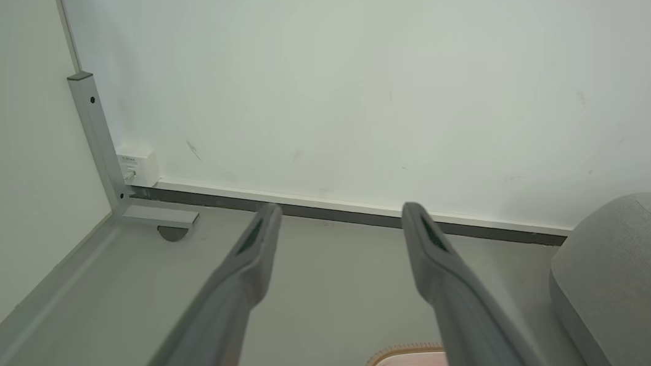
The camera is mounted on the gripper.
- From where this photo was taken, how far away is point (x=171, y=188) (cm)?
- Roughly 83.4 cm.
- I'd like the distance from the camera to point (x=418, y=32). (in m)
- 0.612 m, roughly.
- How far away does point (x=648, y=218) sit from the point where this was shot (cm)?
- Close to 47.1 cm.
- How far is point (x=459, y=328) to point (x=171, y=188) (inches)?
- About 35.1 in.
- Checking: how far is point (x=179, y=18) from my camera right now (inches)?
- The depth is 24.7 in.
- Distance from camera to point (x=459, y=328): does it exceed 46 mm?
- yes
